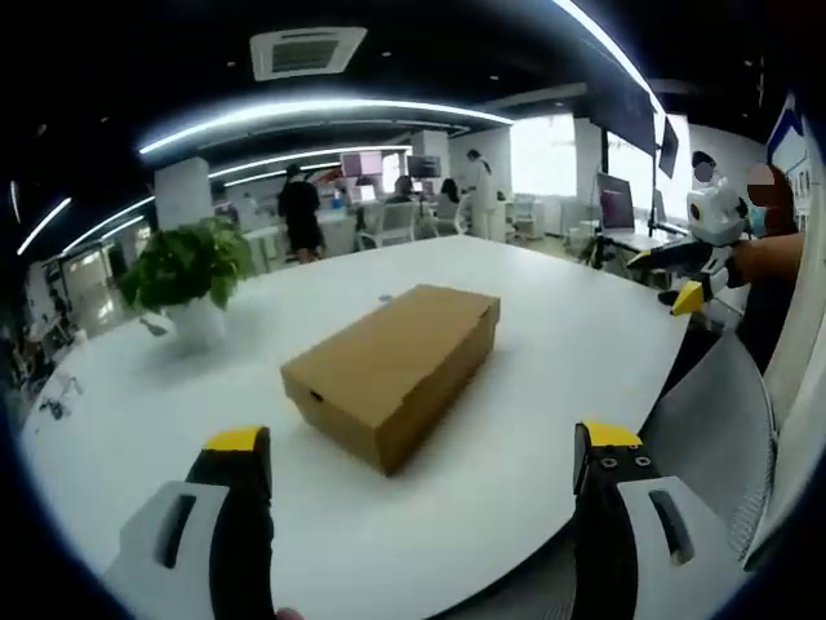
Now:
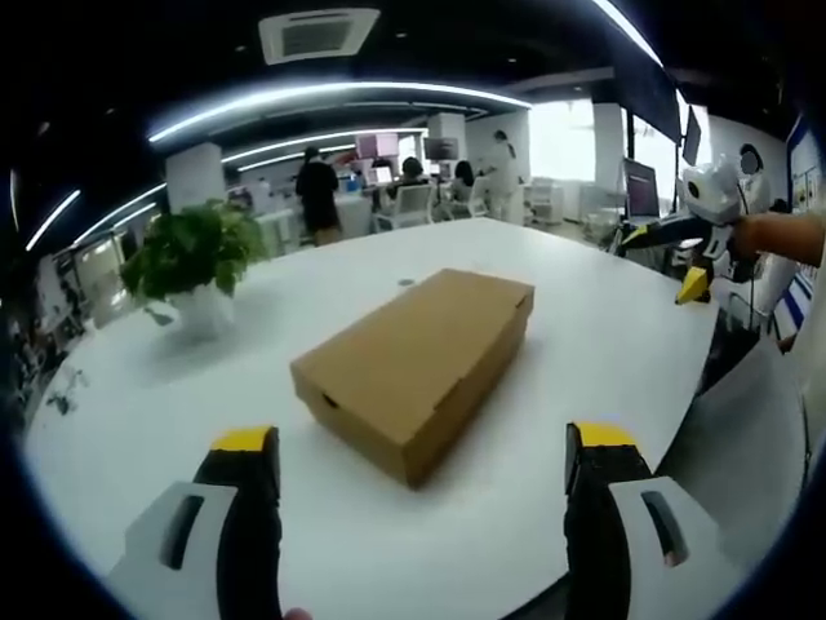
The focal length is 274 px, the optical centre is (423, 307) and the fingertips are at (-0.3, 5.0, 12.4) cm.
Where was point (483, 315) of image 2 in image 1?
[451, 325]
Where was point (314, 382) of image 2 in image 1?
[302, 382]
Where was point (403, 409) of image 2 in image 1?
[377, 401]
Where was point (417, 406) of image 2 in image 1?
[390, 398]
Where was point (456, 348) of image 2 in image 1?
[425, 351]
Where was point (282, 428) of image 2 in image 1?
[272, 428]
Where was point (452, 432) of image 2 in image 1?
[423, 426]
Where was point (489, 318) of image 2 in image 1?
[456, 326]
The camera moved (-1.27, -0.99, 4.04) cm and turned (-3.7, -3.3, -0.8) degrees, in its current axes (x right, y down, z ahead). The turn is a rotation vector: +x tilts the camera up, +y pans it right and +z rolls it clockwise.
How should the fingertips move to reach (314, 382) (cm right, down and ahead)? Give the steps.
Match in image 1: (302, 382)
Lens distortion: too large to triangulate
Depth ≈ 22.7 cm
Right of the camera ≈ -9.9 cm
Down from the camera ≈ 6.8 cm
Offset = (right, down, depth) - fingertips = (-9.9, 6.8, 22.7) - (-0.3, 5.0, 12.4) = (-9.6, 1.8, 10.3) cm
Is that point where the fingertips would close? no
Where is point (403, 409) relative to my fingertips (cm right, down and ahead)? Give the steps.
Match in image 1: (377, 401)
Lens distortion: small
Without the rotation = (377, 401) rotated by (3.7, 3.3, 0.8) degrees = (393, 380)
Parallax in y = 380 - 409 = -29 px
Pixels from centre = 380 - 307 = 73 px
Depth = (focal length * move down - pixels from centre * move ahead) / parallax = (274 * (-0.99) - 73 * 4.04) / (-29) = (-271.26 - 294.92) / (-29) = -566.18 / (-29) = 19.5 cm
Right of the camera ≈ -1.5 cm
Down from the camera ≈ 7.7 cm
Offset = (right, down, depth) - fingertips = (-1.5, 7.7, 19.5) - (-0.3, 5.0, 12.4) = (-1.2, 2.7, 7.1) cm
Is that point where the fingertips would close? no
